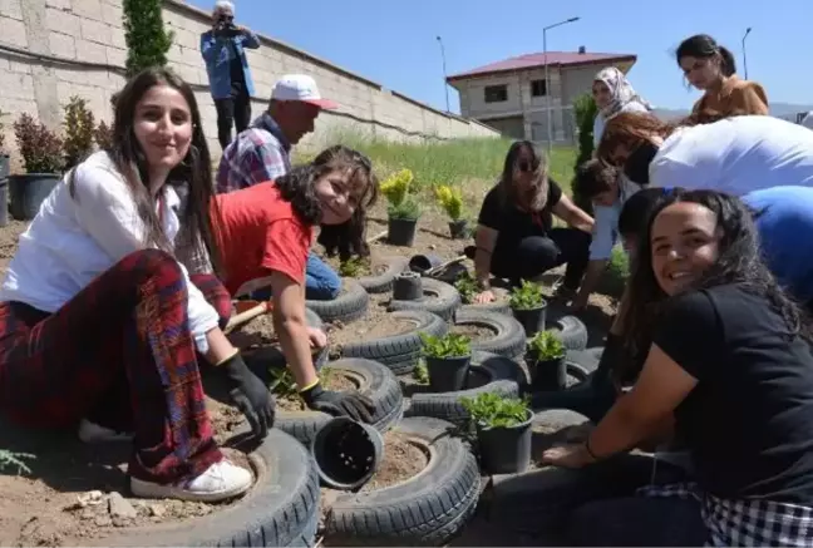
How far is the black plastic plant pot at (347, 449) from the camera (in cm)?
270.5
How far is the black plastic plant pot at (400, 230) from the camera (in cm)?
711.9
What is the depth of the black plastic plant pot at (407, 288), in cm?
490.6
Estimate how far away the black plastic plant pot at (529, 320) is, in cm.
470.7
